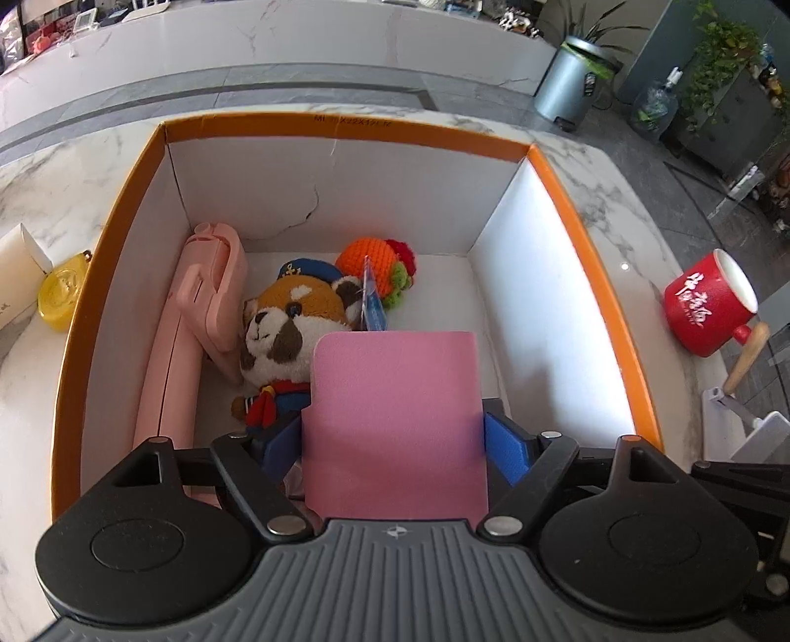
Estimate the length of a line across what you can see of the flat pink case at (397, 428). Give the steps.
Physical size: about 6.3 cm
Edges: (302, 431), (483, 427)
Apparent size = sqrt((483 - 302)^2 + (431 - 427)^2) = 181 px
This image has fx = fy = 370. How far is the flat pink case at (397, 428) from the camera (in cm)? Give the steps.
Depth = focal length * physical size / apparent size = 370 * 6.3 / 181 = 12.9 cm
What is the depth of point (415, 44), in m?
1.133
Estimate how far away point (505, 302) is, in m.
0.230
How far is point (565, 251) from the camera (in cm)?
17.3
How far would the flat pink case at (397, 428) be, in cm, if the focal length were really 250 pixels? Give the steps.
Depth = focal length * physical size / apparent size = 250 * 6.3 / 181 = 8.7 cm
